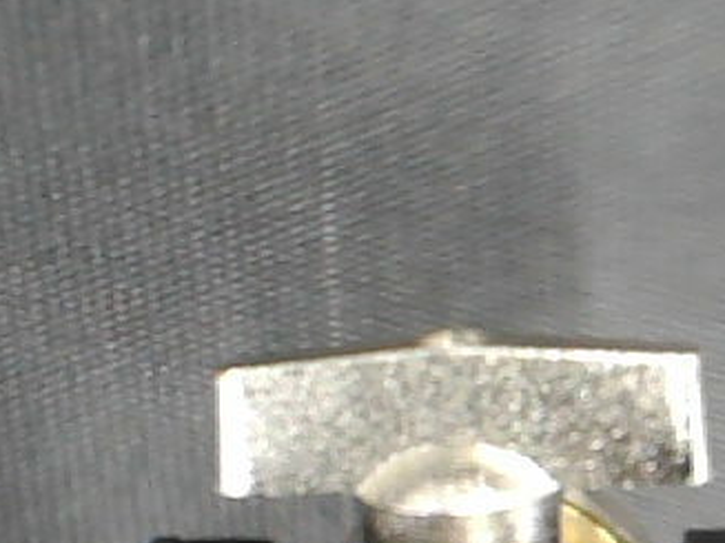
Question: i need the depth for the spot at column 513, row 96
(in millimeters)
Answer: 161 millimeters.

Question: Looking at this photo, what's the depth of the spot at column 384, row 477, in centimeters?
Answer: 10.5 centimeters.

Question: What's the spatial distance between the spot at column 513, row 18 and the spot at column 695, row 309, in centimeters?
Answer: 5.2 centimeters.

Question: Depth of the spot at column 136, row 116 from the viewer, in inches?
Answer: 6.4 inches.

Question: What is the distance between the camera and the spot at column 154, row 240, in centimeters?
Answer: 16.5 centimeters.

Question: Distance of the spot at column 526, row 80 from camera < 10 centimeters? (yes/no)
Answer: No.

